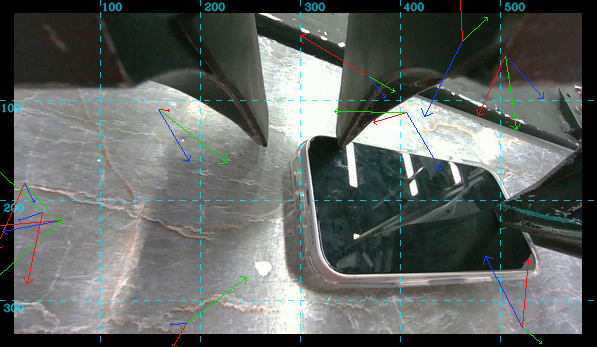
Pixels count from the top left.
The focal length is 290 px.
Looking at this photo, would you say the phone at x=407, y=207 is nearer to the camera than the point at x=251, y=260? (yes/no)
No.

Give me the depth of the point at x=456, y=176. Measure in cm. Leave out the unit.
17.9

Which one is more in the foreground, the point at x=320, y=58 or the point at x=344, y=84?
point at x=344, y=84

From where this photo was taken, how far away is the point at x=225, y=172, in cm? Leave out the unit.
13.9

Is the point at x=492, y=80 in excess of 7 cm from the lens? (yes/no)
No.

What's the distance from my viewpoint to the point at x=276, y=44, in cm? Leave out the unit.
19.9

